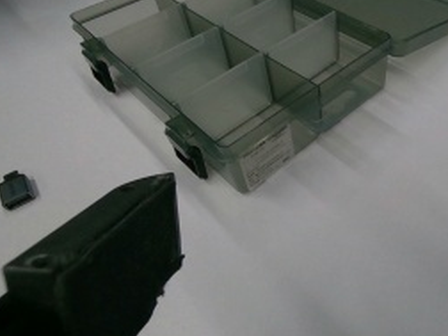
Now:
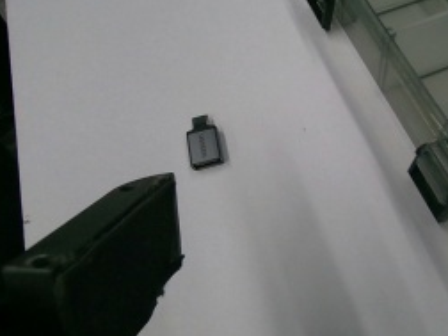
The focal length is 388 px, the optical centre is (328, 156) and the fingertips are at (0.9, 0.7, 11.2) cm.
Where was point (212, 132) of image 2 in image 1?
[20, 179]
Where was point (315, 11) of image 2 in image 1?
[102, 83]
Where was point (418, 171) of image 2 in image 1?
[176, 150]
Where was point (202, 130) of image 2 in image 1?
[11, 180]
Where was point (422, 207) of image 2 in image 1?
[193, 177]
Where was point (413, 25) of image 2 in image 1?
[149, 61]
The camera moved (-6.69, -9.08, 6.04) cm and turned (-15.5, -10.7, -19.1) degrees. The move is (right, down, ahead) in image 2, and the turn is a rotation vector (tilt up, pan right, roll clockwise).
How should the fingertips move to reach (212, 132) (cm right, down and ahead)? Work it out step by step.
In image 1: (20, 179)
Lens distortion: small
Without the rotation = (20, 179) rotated by (15.5, 10.7, 19.1) degrees = (136, -7)
Parallax in y = -7 - 132 = -139 px
Pixels from centre = -7 - 156 = -163 px
Depth = (focal length * move down - pixels from centre * move ahead) / parallax = (388 * (-9.08) - (-163) * 6.04) / (-139) = (-3523.04 - (-984.52)) / (-139) = -2538.52 / (-139) = 18.3 cm
Right of the camera = (x - centre x) * depth / focal length = (212 - 328) * 18.3 / 388 = -5.5 cm
Down from the camera = (y - centre y) * depth / focal length = (132 - 156) * 18.3 / 388 = -1.1 cm
From the fingertips = (right, down, depth) - fingertips = (-5.5, -1.1, 18.3) - (0.9, 0.7, 11.2) = (-6.4, -1.8, 7.1) cm
Is that point where the fingertips would close? no
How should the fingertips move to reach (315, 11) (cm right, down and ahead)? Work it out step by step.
In image 1: (102, 83)
Lens distortion: small
Without the rotation = (102, 83) rotated by (15.5, 10.7, 19.1) degrees = (224, -85)
Parallax in y = -85 - 11 = -96 px
Pixels from centre = -85 - 156 = -241 px
Depth = (focal length * move down - pixels from centre * move ahead) / parallax = (388 * (-9.08) - (-241) * 6.04) / (-96) = (-3523.04 - (-1455.64)) / (-96) = -2067.4 / (-96) = 21.5 cm
Right of the camera = (x - centre x) * depth / focal length = (315 - 328) * 21.5 / 388 = -0.7 cm
Down from the camera = (y - centre y) * depth / focal length = (11 - 156) * 21.5 / 388 = -8.0 cm
From the fingertips = (right, down, depth) - fingertips = (-0.7, -8.0, 21.5) - (0.9, 0.7, 11.2) = (-1.6, -8.7, 10.3) cm
Is that point where the fingertips would close? no
